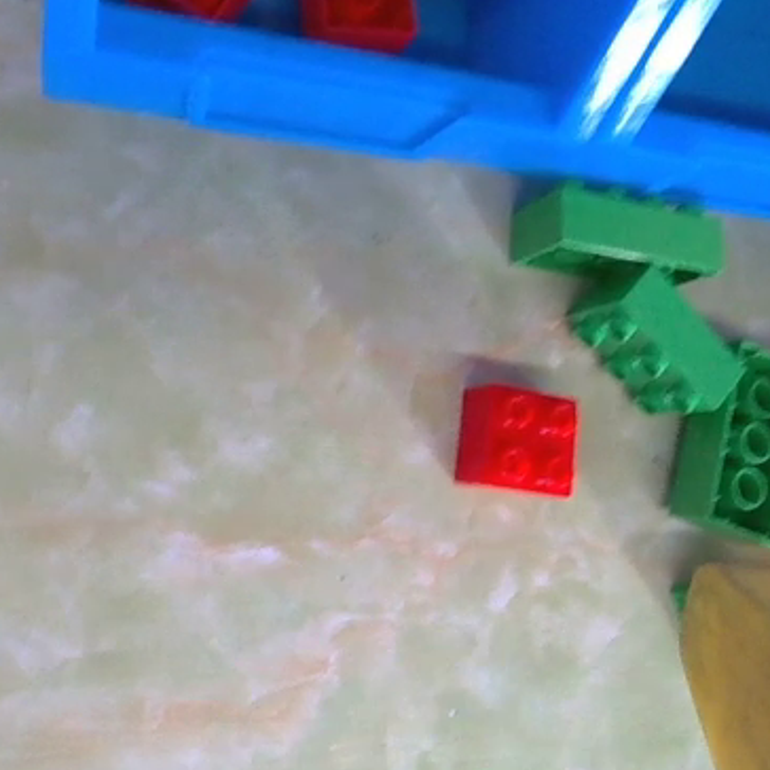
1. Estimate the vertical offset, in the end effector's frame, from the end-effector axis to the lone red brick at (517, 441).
down by 0.091 m
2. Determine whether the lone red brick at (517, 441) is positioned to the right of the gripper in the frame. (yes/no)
yes
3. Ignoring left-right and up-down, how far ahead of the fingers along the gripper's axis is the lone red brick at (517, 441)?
0.132 m
